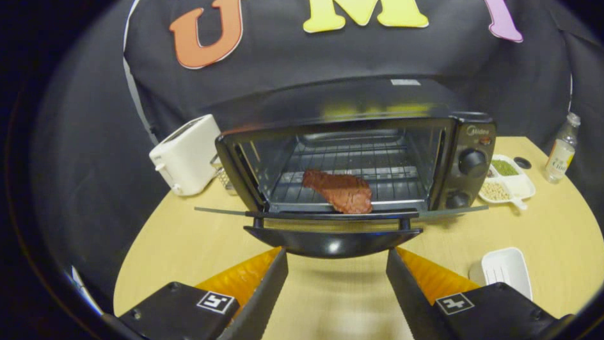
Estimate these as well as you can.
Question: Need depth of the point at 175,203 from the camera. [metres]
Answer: 0.51

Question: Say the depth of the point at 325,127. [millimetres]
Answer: 207

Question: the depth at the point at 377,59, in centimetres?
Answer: 46

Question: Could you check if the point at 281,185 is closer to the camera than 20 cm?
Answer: no

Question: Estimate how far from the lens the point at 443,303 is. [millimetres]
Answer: 53

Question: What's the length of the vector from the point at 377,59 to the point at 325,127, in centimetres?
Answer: 43

